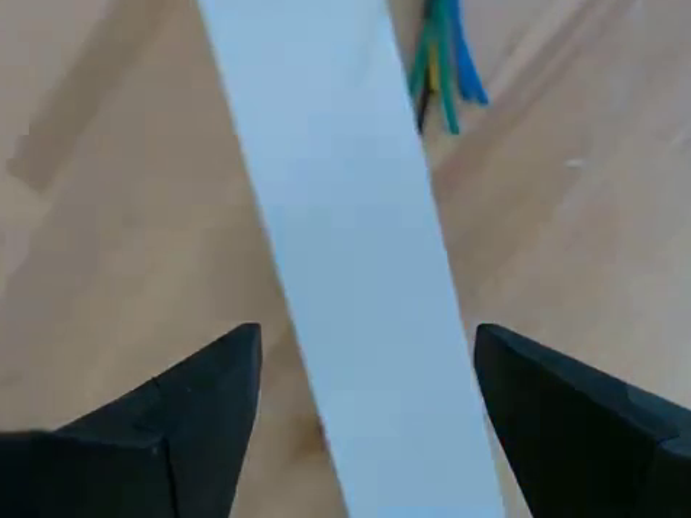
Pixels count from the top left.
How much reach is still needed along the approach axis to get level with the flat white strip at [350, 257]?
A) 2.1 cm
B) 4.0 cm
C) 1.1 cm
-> B) 4.0 cm
